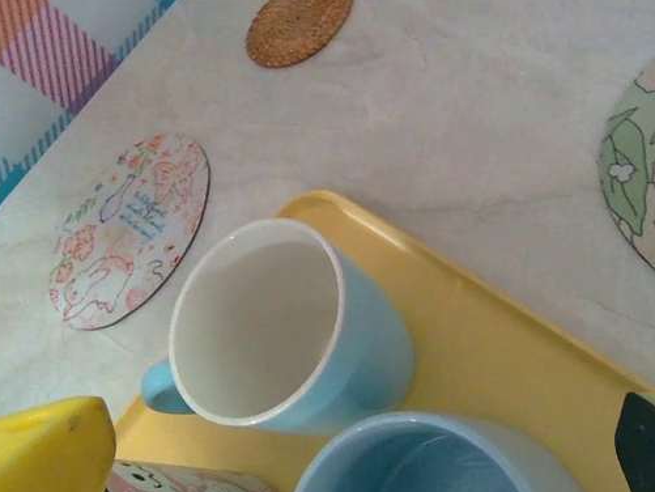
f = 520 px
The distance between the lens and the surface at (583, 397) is 223 millimetres.
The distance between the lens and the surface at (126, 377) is 376 millimetres.
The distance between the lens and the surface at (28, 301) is 474 millimetres.
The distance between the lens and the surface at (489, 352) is 252 millimetres.
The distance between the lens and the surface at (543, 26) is 320 millimetres.
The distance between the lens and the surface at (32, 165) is 641 millimetres.
